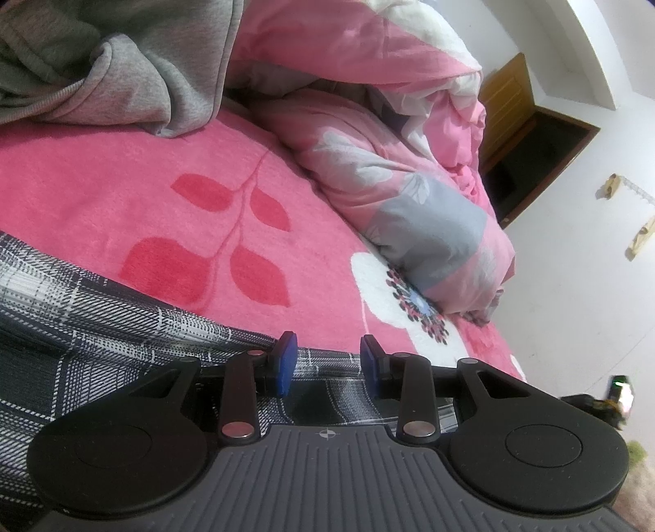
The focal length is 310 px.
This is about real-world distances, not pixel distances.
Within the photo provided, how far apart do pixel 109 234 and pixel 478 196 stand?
2.937 ft

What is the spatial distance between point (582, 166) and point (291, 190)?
2.200 metres

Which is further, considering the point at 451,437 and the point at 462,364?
the point at 462,364

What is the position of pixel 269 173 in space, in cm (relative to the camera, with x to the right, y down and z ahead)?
(-6.2, -10.0, 30.0)

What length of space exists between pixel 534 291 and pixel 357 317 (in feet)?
5.413

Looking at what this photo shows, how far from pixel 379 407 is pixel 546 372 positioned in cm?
151.5

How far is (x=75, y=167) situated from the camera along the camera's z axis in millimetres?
115

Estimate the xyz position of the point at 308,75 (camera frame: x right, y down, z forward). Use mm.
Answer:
(-29, -265, 356)

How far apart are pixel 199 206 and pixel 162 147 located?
0.065 m

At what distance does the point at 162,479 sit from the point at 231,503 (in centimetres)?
1.4

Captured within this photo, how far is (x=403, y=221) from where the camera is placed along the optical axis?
34.6cm

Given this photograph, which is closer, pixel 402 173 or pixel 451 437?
pixel 451 437

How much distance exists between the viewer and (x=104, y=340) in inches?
2.81

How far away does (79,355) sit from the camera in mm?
64

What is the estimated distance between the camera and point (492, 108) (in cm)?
184.2

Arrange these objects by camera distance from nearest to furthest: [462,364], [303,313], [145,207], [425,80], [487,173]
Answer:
[462,364]
[145,207]
[303,313]
[425,80]
[487,173]

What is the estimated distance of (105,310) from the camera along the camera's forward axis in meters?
0.073

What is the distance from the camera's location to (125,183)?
5.52 inches

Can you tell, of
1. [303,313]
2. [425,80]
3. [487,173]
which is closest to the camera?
[303,313]

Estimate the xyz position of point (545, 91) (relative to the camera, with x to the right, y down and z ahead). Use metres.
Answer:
(1.996, -1.665, 1.941)

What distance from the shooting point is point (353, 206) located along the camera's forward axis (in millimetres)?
355

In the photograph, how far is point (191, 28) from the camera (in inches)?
6.09

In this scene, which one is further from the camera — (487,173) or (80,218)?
(487,173)
